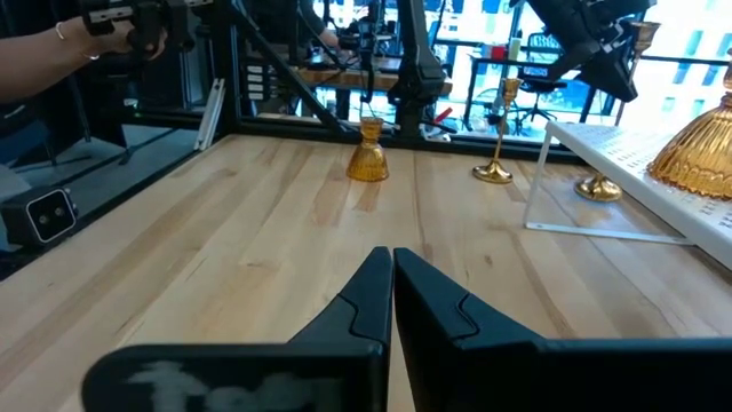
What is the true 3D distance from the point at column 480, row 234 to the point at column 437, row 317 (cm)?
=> Roughly 41.1 cm.
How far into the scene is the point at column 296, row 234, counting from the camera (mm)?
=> Roughly 429 mm.
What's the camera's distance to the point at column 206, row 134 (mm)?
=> Roughly 672 mm.
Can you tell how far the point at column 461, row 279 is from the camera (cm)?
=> Roughly 37.2 cm.
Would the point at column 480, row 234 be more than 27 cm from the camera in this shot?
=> Yes.
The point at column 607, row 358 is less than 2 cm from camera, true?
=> No.
